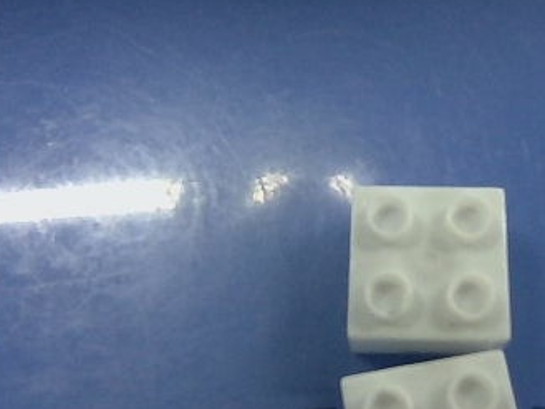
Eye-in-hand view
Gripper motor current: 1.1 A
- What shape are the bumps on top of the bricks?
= Round, with hollowed centres
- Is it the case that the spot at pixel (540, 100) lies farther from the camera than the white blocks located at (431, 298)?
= yes
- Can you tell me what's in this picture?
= Two white toy building bricks with round studs, one only partly in view, sit on a scuffed, shiny blue surface that reflects a bright light.
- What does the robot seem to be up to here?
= It isn't clear from the photo, but it may be about to handle the toy bricks.
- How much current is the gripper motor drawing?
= The gripper motor is drawing 1.1 A.
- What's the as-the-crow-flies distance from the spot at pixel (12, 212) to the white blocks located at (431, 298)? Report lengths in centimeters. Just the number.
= 10.2
